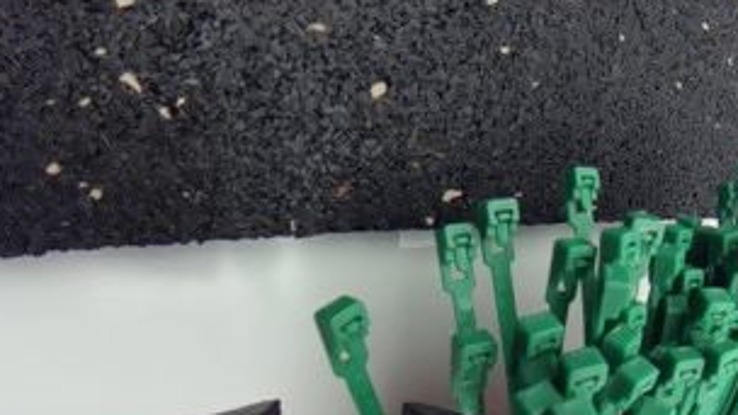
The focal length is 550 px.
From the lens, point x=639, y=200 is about 0.191 m away.
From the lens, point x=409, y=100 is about 0.151 m away.
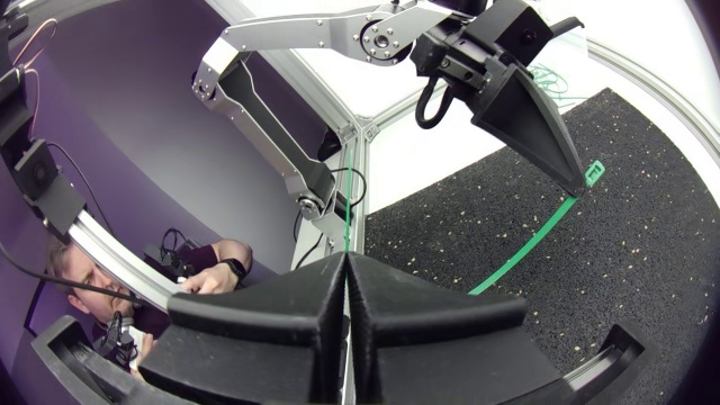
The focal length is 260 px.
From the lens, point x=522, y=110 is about 0.129 m away.
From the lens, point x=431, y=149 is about 0.556 m away.
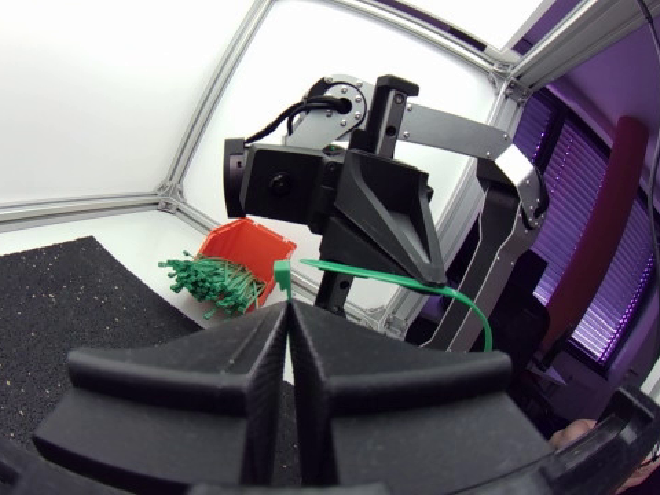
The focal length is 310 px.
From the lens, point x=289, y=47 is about 0.715 m away.
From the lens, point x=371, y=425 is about 0.038 m away.
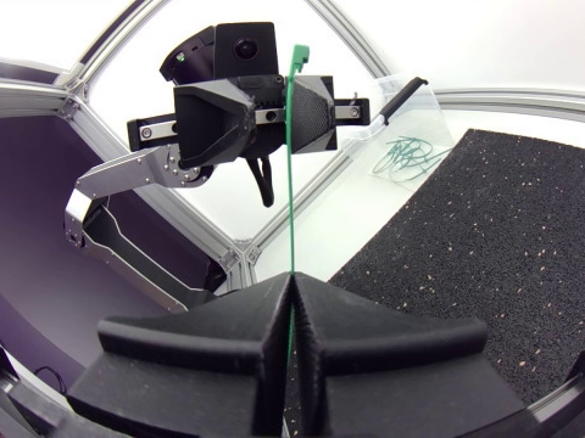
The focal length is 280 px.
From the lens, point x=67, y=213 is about 0.324 m away.
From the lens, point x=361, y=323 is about 0.051 m away.
